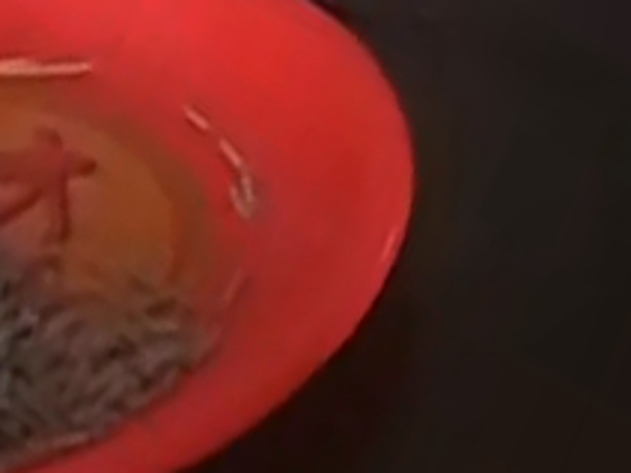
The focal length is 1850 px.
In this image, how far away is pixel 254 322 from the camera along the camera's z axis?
16.41 inches

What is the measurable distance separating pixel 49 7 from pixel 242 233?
10.3 cm

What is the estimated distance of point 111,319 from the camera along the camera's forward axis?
1.397 ft

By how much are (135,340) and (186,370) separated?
0.015 meters

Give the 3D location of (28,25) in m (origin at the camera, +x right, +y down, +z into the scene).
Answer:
(-0.079, -0.058, 0.505)

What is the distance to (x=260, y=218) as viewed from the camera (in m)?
0.450

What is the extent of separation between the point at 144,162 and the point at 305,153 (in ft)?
0.149

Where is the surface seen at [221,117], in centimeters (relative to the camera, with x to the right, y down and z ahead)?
(-2.4, -3.1, 48.3)

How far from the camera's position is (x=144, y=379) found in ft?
1.353

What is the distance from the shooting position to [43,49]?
0.505m

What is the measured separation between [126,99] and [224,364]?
0.364 feet

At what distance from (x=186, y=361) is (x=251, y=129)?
82mm

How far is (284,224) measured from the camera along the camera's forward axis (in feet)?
1.454

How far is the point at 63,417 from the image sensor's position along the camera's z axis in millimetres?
404

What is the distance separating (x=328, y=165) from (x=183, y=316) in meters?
0.054

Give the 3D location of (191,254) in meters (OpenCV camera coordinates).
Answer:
(-0.030, 0.004, 0.445)

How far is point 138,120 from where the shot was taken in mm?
489

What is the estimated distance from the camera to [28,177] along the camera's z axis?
0.470 meters
